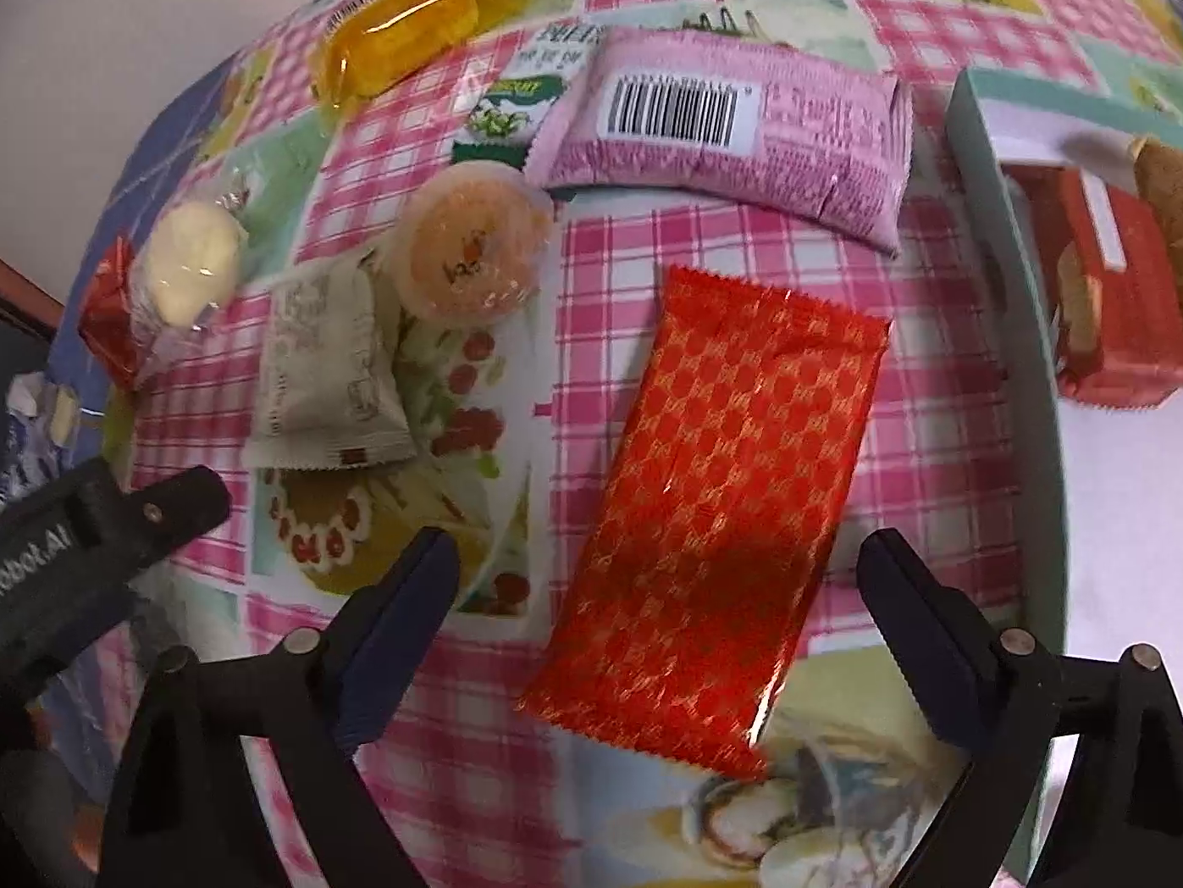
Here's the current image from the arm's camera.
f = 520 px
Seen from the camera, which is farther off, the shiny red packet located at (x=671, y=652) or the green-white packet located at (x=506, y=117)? the green-white packet
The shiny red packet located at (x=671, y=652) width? 53 mm
